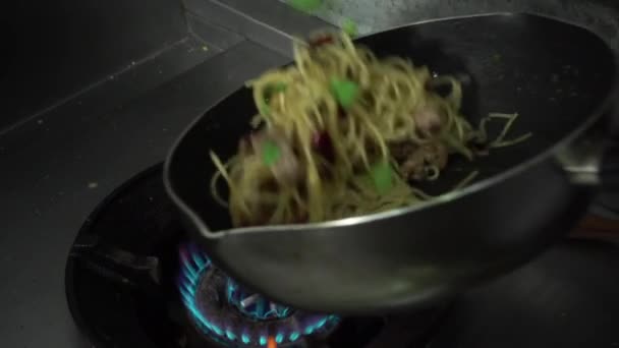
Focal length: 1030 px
front-most of the black frying pan at (443, 225), the piece of meat at (419, 159):
the black frying pan
the food in pan at (348, 136) observed depth:
70 centimeters
viewer distance to pixel (327, 201):
68 centimeters
the food in pan at (348, 136) to the black frying pan at (443, 225) straight line:
15 centimeters
